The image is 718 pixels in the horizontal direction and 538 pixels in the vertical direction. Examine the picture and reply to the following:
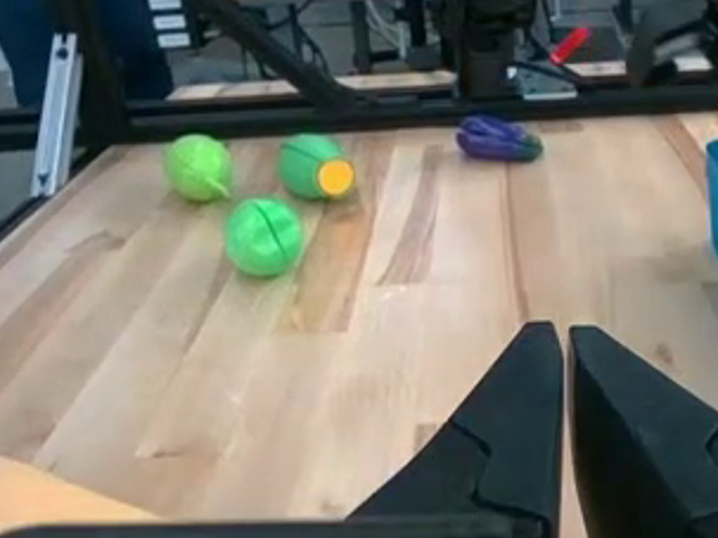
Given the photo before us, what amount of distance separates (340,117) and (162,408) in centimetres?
41.1

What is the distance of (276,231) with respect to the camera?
50.9 centimetres

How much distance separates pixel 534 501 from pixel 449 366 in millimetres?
353

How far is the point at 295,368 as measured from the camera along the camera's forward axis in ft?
1.41

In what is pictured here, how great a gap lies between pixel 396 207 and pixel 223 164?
0.485 feet

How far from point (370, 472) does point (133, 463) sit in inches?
4.37

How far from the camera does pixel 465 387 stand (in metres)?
0.39

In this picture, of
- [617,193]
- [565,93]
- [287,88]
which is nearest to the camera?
[617,193]

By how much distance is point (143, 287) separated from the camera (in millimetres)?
532

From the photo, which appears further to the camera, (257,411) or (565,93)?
(565,93)

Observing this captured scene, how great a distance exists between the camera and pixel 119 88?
77.6 cm

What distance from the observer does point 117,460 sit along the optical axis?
1.264ft

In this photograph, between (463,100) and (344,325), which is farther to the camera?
(463,100)

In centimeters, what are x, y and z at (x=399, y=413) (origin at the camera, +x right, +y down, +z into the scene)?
(2.1, 7.0, 38.2)

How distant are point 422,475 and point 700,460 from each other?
24 millimetres

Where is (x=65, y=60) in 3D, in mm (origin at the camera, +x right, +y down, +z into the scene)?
(-257, -187, 736)

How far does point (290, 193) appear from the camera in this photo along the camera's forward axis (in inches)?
25.21

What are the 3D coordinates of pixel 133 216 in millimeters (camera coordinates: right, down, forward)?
(-169, -41, 637)

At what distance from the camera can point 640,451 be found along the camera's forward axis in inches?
2.68

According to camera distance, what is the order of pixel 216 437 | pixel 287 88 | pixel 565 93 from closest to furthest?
pixel 216 437, pixel 565 93, pixel 287 88

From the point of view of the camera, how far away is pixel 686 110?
705 millimetres

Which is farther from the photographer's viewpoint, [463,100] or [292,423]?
[463,100]

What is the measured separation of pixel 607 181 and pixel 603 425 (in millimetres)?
541
